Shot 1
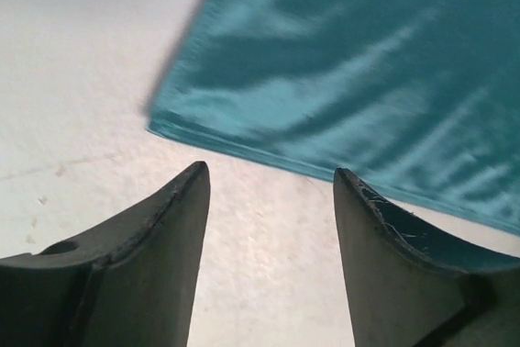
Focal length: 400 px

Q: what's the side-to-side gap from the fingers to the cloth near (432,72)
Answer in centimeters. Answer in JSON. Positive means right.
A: {"right_cm": 10.1}
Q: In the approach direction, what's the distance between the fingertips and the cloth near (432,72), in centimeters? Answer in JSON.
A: {"estimate_cm": 10.1}
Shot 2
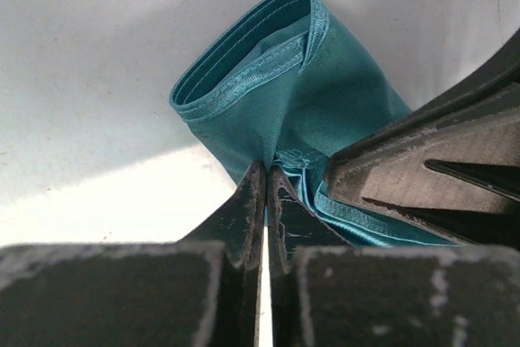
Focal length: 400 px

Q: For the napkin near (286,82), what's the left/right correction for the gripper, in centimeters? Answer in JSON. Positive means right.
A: {"right_cm": 0.7}
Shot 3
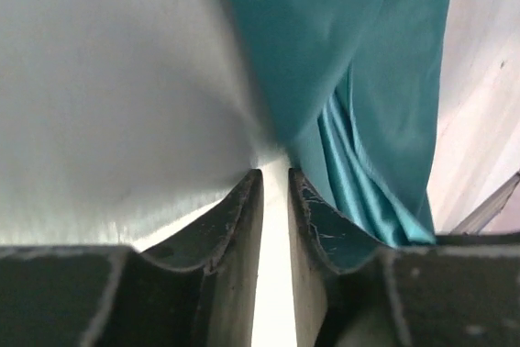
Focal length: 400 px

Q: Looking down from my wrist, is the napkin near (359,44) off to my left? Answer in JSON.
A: {"estimate": false}
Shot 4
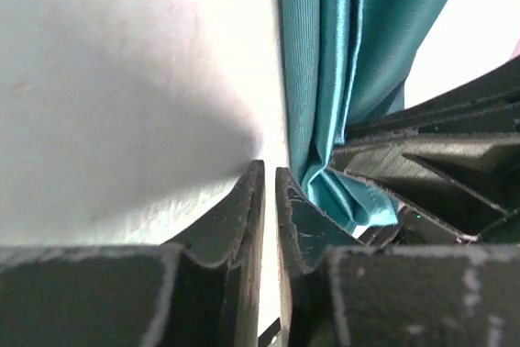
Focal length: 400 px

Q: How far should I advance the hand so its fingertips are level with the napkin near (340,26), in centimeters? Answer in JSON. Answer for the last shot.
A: {"estimate_cm": 2.1}
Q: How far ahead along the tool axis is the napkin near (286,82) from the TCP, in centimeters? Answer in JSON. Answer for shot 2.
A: {"estimate_cm": 2.0}
